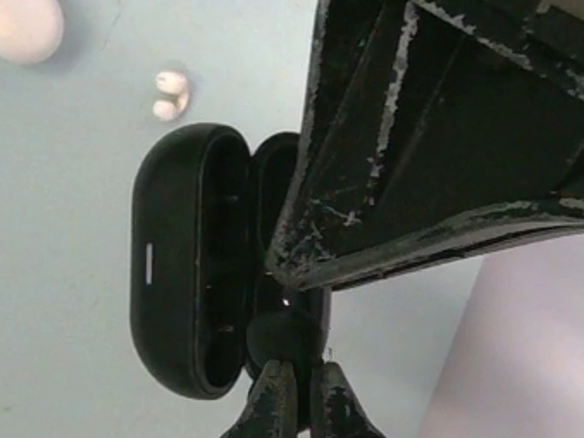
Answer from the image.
Find how much deeper the spot at (452,276) is than the spot at (19,383) in this image. Give it in mm. A rough figure will do. Digits only.
=> 242
So how far away from us is the spot at (54,6) in this picture in mm? A rough figure will do. Digits only.
=> 359
Where along the depth axis is the spot at (515,256), counting from the camera in mm? A rough figure will do. Digits only.
=> 641
i need the depth for the spot at (54,219)
Give it in mm. A rough figure will do. Digits only.
=> 392
Which one is closer up, the spot at (517,328) or the spot at (381,216)?
=> spot at (381,216)
